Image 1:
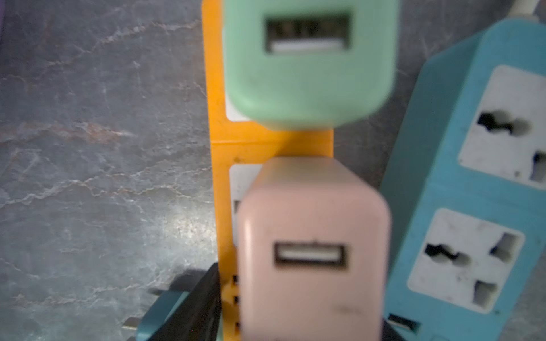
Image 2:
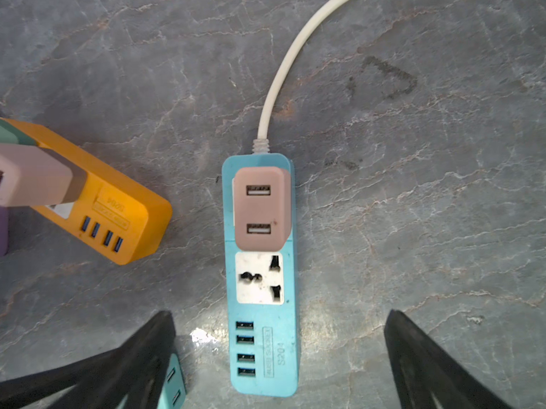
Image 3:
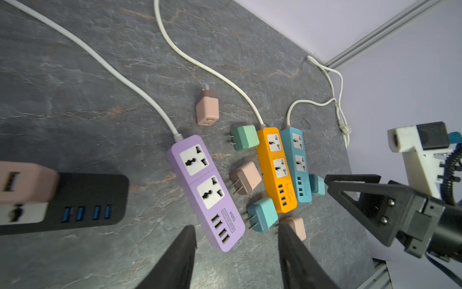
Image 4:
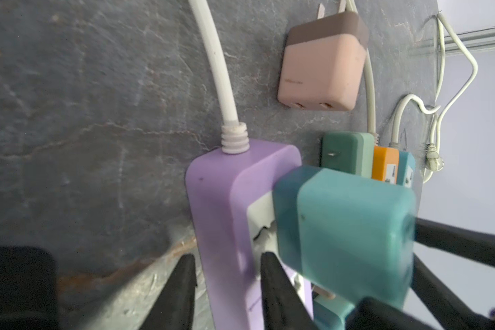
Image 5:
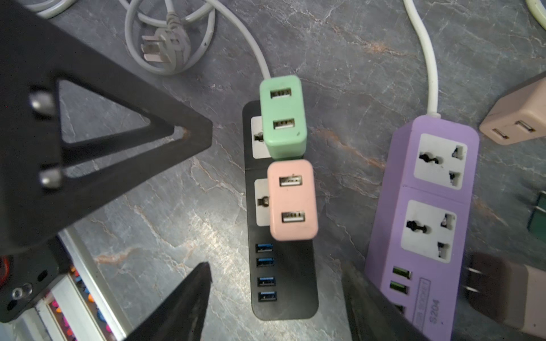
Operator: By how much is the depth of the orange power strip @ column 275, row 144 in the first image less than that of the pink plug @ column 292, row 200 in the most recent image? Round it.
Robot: 3 cm
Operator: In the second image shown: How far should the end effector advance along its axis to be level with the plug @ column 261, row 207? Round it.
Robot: 4 cm
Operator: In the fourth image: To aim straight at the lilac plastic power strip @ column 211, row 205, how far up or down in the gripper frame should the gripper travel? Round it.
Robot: Up 2 cm
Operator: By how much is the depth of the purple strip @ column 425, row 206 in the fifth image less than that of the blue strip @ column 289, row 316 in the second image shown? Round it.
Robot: 2 cm
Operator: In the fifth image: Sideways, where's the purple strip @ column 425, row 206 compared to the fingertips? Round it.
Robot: Right 11 cm
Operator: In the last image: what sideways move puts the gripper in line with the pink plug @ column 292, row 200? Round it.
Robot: Right 1 cm
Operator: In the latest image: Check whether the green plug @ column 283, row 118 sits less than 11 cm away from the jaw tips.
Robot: Yes
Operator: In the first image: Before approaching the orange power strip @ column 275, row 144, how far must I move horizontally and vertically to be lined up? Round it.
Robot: Right 0 cm / up 6 cm
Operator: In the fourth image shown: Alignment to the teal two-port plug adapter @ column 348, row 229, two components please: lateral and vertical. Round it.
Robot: Right 4 cm / up 3 cm
